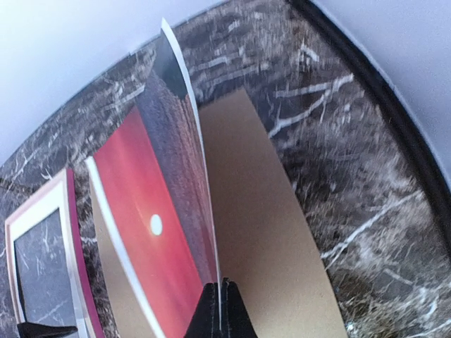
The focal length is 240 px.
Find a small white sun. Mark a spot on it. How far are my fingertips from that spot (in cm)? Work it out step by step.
Where the fingertips would meet: at (220, 291), depth ≈ 9.4 cm
Small white sun: at (156, 220), depth ≈ 31.4 cm
Forward = object depth - fingertip depth = 31.4 - 9.4 = 22.0 cm
Right of the fingertips ≈ -8.6 cm
Down from the fingertips ≈ 1.6 cm
Distance = sqrt(forward^2 + right^2 + down^2) = sqrt(22.0^2 + (-8.6)^2 + 1.6^2) = 23.7 cm
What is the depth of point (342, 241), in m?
0.233
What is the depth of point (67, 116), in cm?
49.2
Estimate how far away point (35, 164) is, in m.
0.497
